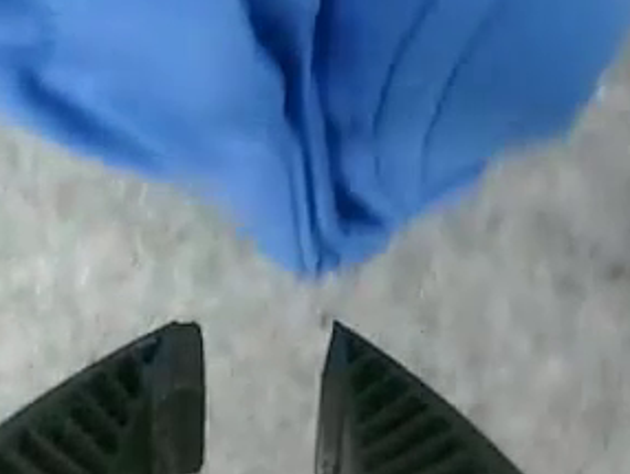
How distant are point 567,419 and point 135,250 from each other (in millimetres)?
94

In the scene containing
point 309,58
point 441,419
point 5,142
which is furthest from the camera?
point 5,142

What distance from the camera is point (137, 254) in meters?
0.189

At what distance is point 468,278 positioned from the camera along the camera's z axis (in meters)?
0.193

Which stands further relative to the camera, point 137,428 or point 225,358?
point 225,358

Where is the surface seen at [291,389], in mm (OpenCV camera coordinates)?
(-5, 31, 202)

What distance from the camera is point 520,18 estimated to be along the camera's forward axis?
0.143m

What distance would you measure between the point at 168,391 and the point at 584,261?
10.1 cm

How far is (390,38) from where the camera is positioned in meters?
0.144

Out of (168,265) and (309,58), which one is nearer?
(309,58)

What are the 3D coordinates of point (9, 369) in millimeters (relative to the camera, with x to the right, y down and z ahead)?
(-61, 27, 198)

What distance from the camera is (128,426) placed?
0.112 meters

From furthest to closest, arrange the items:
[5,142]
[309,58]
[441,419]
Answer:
[5,142], [309,58], [441,419]

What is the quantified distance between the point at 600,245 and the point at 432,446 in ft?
0.314

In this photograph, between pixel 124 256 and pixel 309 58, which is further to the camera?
pixel 124 256

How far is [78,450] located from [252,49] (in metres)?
0.065

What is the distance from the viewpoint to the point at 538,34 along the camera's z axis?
5.65 inches

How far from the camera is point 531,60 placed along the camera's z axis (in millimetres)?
145

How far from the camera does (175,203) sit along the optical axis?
185 millimetres

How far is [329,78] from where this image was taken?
0.490 feet

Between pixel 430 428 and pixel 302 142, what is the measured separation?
2.16 inches

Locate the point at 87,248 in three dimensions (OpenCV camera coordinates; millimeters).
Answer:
(-44, 2, 188)

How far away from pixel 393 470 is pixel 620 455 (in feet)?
0.398
